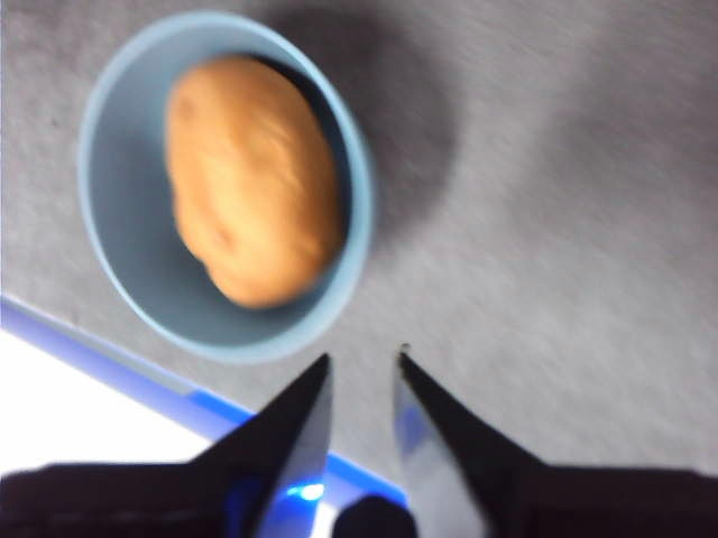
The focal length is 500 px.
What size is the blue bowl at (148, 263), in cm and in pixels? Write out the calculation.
Physical span ~ 12.4 cm
Opposite edges: (128, 43), (321, 332)
Span in the image = sqrt((321 - 128)**2 + (332 - 43)**2) = 348 px
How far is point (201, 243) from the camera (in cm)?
18.6
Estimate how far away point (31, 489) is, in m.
0.056
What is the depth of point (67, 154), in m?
0.269
